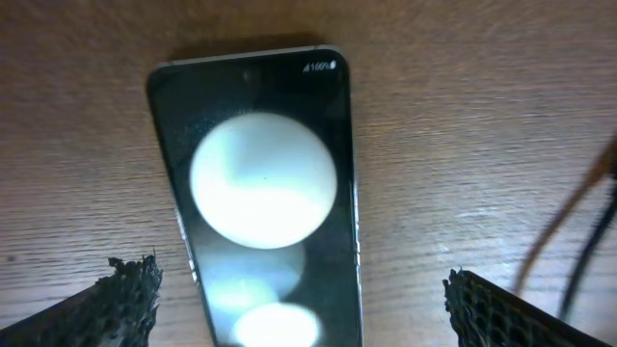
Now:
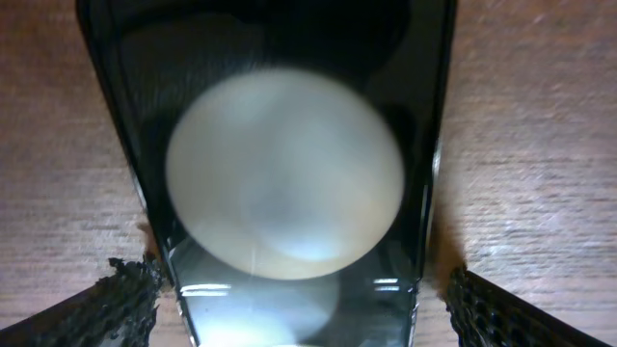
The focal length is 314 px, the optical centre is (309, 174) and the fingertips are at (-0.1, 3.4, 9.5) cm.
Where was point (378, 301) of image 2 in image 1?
[332, 263]
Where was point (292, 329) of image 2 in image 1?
[274, 288]
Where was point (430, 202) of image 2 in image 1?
[353, 188]
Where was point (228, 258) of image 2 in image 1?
[229, 235]
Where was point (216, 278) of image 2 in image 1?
[221, 250]
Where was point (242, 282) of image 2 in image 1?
[239, 253]
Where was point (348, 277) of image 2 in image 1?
[312, 247]
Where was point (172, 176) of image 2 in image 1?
[194, 179]
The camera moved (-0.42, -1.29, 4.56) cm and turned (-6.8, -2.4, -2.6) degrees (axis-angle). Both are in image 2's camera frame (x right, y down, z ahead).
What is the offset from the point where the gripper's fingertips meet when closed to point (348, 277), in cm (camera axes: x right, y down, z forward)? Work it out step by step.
In image 1: (312, 247)
Lens distortion: small
With the camera's turn undone = (312, 247) rotated by (6.8, 2.4, 2.6) degrees = (323, 209)
Shift in y = 209 - 277 = -68 px
Pixels from centre = 209 - 174 = 35 px
Depth = (focal length * move down - pixels from centre * move ahead) / shift = (314 * (-1.29) - 35 * 4.56) / (-68) = (-405.06 - 159.6) / (-68) = -564.66 / (-68) = 8.3 cm
Right of the camera = (x - centre x) * depth / focal length = (348 - 309) * 8.3 / 314 = 1.0 cm
Down from the camera = (y - centre y) * depth / focal length = (277 - 174) * 8.3 / 314 = 2.7 cm
From the fingertips = (right, down, depth) - fingertips = (1.0, 2.7, 8.3) - (-0.1, 3.4, 9.5) = (1.1, -0.7, -1.2) cm
Between the fingers? maybe
